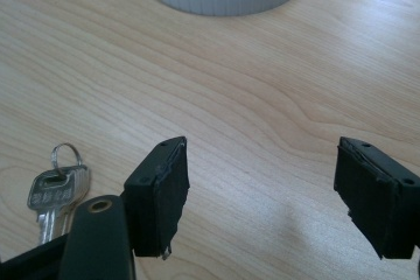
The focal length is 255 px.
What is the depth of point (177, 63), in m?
0.186
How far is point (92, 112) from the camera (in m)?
0.165
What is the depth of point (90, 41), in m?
0.194
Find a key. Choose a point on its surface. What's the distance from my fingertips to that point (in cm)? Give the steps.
Where the fingertips would meet: at (259, 154), depth ≈ 11.2 cm
Key: at (54, 190), depth ≈ 12.9 cm
Forward = object depth - fingertip depth = 12.9 - 11.2 = 1.7 cm
Right of the fingertips ≈ -10.4 cm
Down from the fingertips ≈ 2.0 cm
Total distance = √(forward² + right² + down²) = √(1.7² + (-10.4)² + 2.0²) = 10.7 cm
